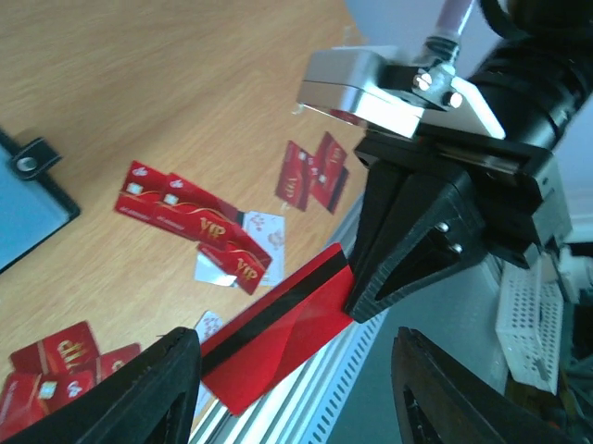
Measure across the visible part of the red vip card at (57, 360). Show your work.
Real span ~ 3.0 cm
Edge pixels: (47, 338), (63, 372)
Apparent span = sqrt((63 - 47)**2 + (372 - 338)**2) = 38 px
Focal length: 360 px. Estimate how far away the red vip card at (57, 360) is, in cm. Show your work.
Depth = focal length * real span / apparent span = 360 * 3.0 / 38 = 28.4 cm
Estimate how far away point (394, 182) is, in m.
0.179
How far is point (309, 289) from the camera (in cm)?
16.6
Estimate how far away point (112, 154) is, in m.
0.329
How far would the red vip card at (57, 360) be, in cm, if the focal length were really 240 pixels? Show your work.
Depth = focal length * real span / apparent span = 240 * 3.0 / 38 = 18.9 cm
